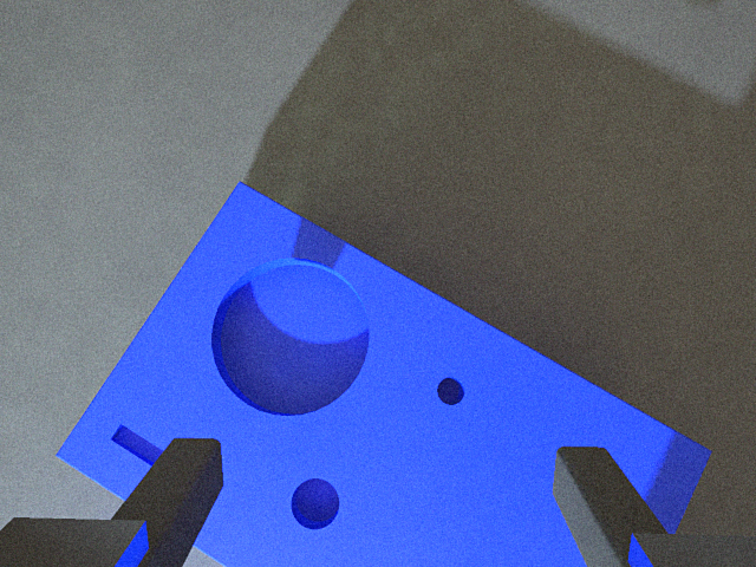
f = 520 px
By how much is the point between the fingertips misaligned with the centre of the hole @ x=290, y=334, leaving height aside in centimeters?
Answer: 4.2
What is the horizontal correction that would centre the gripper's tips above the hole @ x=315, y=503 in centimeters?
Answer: 2.3
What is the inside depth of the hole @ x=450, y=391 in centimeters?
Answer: 1.1
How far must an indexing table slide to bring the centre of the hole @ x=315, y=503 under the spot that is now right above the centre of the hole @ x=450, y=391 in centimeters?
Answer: 4.8
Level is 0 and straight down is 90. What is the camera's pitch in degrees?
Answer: 79
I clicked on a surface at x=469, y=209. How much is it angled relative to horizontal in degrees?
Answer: 0
